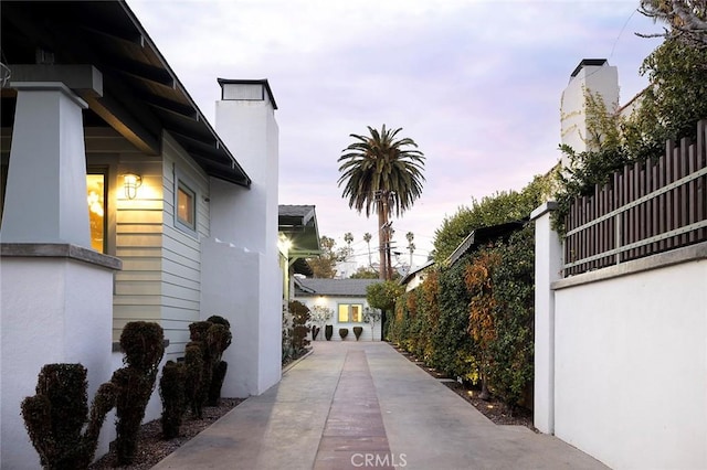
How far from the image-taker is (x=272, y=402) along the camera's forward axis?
9.56m

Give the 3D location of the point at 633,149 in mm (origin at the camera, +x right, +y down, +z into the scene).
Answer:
(2798, -855, 6074)

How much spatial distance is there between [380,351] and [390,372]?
9.18m

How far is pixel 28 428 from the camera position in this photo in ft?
14.4

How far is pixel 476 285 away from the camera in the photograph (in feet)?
31.1

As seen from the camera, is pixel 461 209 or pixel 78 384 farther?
pixel 461 209

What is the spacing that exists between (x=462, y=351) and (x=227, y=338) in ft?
14.0

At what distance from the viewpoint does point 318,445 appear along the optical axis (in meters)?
6.51

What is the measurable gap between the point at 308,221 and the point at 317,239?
11.9 ft

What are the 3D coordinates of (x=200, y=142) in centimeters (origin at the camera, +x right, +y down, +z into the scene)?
(-215, -130, 855)

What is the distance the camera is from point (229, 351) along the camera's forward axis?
10.2 meters

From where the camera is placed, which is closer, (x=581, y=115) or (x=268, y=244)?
(x=581, y=115)

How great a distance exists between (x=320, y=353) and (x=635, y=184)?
704 inches

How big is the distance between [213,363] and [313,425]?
1.92 m

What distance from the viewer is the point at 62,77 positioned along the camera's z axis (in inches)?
211

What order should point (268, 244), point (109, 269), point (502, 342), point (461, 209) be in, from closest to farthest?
point (109, 269)
point (502, 342)
point (268, 244)
point (461, 209)

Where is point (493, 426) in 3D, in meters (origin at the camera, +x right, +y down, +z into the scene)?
(1.74, 2.39, 7.58)

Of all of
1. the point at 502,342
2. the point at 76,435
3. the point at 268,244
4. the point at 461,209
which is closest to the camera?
the point at 76,435

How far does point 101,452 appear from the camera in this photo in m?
5.55

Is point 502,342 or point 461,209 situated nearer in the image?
point 502,342

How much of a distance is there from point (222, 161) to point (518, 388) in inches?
217

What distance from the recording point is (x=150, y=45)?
550 centimetres

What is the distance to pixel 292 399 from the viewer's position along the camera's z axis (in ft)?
32.3
